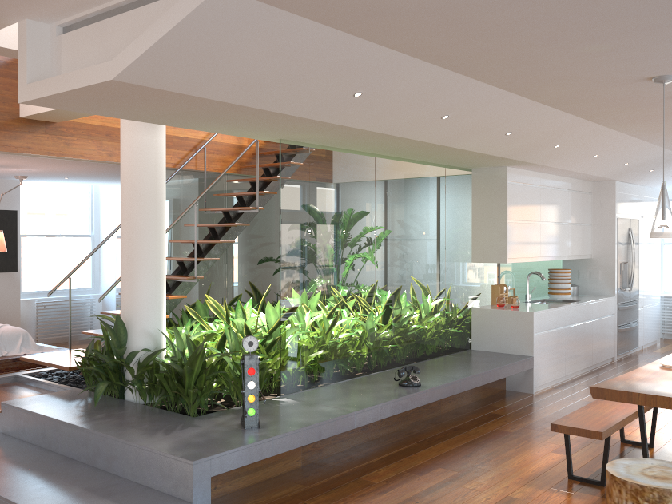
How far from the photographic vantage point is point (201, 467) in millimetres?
3728

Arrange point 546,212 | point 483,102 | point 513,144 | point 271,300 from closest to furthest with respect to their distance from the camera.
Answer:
point 483,102, point 513,144, point 546,212, point 271,300

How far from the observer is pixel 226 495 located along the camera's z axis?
4222 mm

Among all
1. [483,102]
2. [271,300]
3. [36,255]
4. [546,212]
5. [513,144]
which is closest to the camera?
[483,102]

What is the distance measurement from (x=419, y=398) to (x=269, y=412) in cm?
127

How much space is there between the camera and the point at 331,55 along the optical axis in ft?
11.8

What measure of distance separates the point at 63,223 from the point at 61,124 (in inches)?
180

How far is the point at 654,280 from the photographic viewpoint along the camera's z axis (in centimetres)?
1037

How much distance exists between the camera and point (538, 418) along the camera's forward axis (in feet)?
20.0

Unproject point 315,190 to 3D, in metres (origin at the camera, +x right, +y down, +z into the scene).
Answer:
(-0.16, -0.48, 5.49)

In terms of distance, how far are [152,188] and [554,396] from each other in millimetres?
4354

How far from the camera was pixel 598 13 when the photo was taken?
124 inches

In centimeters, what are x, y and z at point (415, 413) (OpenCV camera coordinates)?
(66, 134, 593)

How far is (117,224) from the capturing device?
10.4m

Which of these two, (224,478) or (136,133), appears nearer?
(224,478)

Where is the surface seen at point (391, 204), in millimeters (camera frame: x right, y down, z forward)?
(497, -420, 6319)

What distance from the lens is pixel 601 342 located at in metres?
8.63

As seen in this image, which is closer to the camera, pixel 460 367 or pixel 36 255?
pixel 460 367

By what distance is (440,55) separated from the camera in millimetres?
3846

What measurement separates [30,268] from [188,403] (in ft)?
21.4

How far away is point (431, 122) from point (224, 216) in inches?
118

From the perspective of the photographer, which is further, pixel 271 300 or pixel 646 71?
pixel 271 300

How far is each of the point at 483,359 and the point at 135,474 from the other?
3883mm
